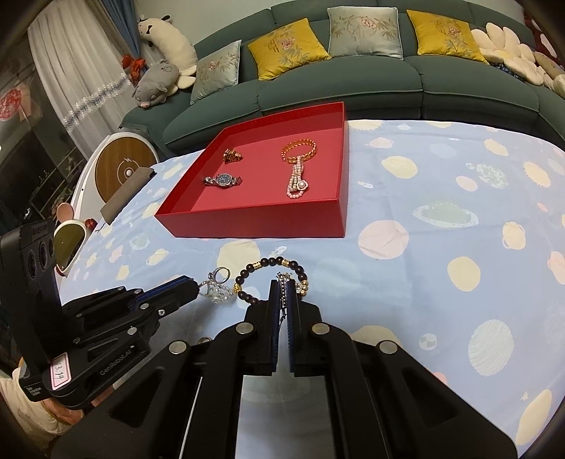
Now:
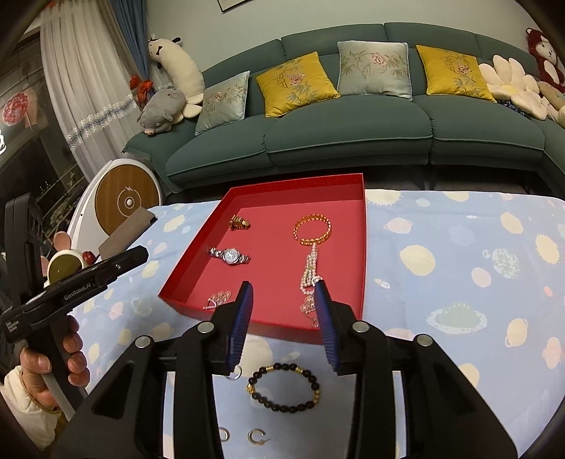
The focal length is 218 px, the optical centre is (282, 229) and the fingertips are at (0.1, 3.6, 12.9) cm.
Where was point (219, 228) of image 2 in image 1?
[213, 161]
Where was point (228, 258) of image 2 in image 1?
[221, 182]
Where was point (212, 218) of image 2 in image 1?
[206, 152]
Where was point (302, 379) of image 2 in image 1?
[289, 271]
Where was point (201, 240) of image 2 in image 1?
[195, 171]
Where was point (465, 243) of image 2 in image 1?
[447, 156]
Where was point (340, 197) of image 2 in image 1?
[325, 126]
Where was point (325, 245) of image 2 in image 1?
[310, 161]
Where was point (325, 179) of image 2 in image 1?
[308, 110]
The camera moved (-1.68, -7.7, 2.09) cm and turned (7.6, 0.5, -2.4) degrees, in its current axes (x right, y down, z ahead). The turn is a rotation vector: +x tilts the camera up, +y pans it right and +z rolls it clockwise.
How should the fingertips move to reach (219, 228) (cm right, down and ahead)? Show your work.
Same point in image 1: (213, 161)
Lens distortion: too large to triangulate
Depth by eye ≈ 36.1 cm
Right of the camera ≈ -10.8 cm
Down from the camera ≈ -0.1 cm
From the fingertips = (right, down, depth) - fingertips = (-10.8, -0.1, 36.1) - (0.1, 3.6, 12.9) = (-10.9, -3.7, 23.2) cm
Would closing now pinch that exact spot? no
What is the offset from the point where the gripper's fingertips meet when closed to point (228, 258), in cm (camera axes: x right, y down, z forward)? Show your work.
Same point in image 1: (221, 182)
Lens distortion: too large to triangulate
Depth by eye ≈ 30.9 cm
Right of the camera ≈ -7.9 cm
Down from the camera ≈ 4.4 cm
From the fingertips = (right, down, depth) - fingertips = (-7.9, 4.4, 30.9) - (0.1, 3.6, 12.9) = (-8.0, 0.8, 18.0) cm
Would closing now pinch that exact spot? no
